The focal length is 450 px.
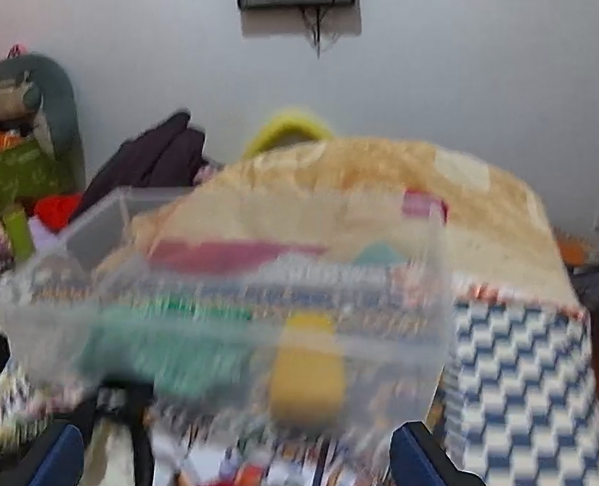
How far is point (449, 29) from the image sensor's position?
137.9 centimetres

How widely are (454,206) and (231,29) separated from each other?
112.7 cm

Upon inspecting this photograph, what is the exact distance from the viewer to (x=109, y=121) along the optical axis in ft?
5.620

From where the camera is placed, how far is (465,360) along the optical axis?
27.1 cm

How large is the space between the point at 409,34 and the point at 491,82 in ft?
1.077

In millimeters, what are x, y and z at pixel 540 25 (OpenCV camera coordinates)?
(872, -796, 1296)

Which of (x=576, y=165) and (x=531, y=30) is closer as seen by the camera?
(x=531, y=30)

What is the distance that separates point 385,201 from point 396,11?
4.446 ft

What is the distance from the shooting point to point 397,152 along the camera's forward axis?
0.856 metres

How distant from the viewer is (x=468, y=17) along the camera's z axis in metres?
1.344

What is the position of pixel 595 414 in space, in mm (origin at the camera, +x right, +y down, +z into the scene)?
(195, 97, 226)

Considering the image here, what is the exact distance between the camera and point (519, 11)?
50.86 inches

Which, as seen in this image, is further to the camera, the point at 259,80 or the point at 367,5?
the point at 259,80

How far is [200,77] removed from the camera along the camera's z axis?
1.594 m

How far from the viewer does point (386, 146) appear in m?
0.875

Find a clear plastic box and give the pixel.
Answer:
(226,319)

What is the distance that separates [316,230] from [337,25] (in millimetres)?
1349

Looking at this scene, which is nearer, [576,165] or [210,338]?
[210,338]
